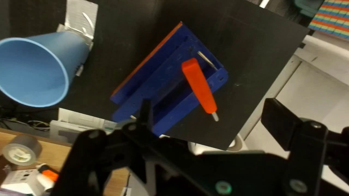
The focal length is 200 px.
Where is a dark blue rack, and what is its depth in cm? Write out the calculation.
Location: (161, 81)
Endpoints: (140, 64), (189, 112)
Span in pixels = √((189 - 140)² + (112 - 64)²) = 69 px
True span ≈ 11.9 cm
Depth = focal length · true span / span in pixels = 200 · 11.9 / 69 = 34.5 cm
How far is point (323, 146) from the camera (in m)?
0.087
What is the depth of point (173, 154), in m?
0.085
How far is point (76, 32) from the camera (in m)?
0.362
